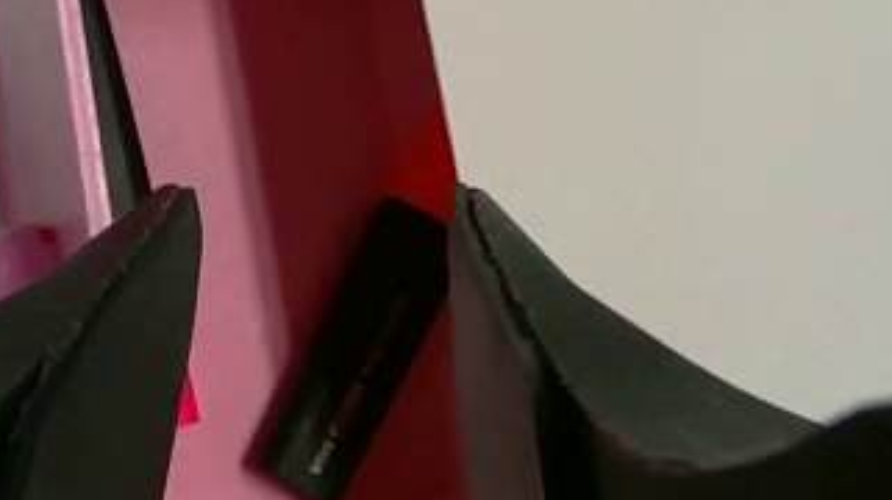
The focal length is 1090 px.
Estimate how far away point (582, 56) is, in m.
0.235
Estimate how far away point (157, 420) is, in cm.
12.0
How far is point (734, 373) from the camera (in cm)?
23.7
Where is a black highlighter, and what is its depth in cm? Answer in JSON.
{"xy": [354, 351], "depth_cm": 26.0}
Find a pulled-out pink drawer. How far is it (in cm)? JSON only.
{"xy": [20, 6], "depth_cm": 21.2}
